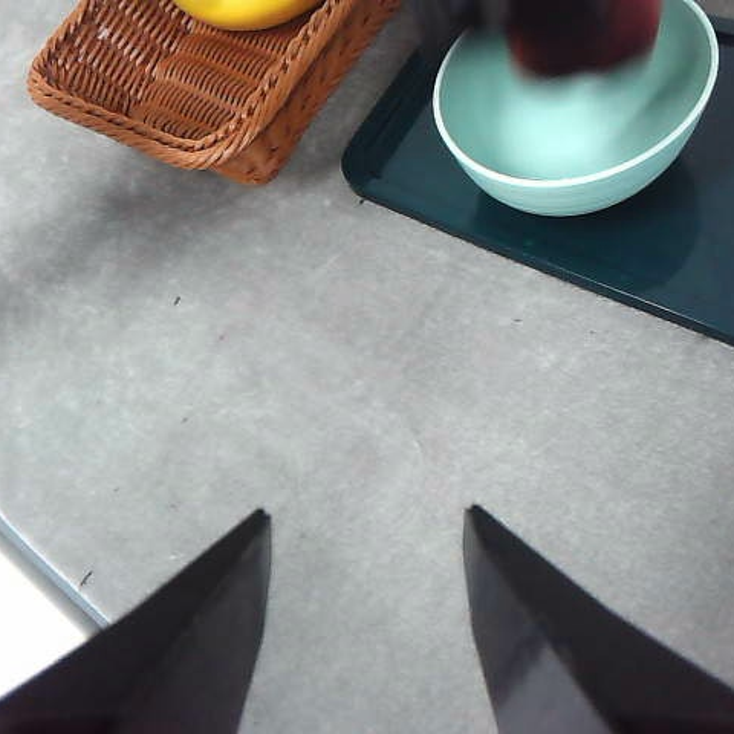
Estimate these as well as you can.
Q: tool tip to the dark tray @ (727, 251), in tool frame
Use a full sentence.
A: Getting the fingertips onto the dark tray requires moving 16.0 cm to the right, 0.8 cm up and 20.0 cm forward.
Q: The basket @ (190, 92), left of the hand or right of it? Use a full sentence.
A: Relative to the gripper, the basket is on the left.
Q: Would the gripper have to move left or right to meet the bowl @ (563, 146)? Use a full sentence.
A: Relative to my fingers, the bowl is on my right.
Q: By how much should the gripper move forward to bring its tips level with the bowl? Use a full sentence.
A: In the gripper's forward direction, the gap from the tips to the bowl measures 26.5 cm.
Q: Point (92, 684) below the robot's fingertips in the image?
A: Yes.
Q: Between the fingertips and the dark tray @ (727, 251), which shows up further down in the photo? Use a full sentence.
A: In the photo, the fingertips appear further down.
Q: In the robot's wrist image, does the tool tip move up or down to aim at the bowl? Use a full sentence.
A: Per the wrist feed, pointing the jaws at the bowl needs a move up.
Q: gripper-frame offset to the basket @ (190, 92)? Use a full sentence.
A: Shift 11.5 cm to the left, 7.5 cm up and 38.9 cm forward.
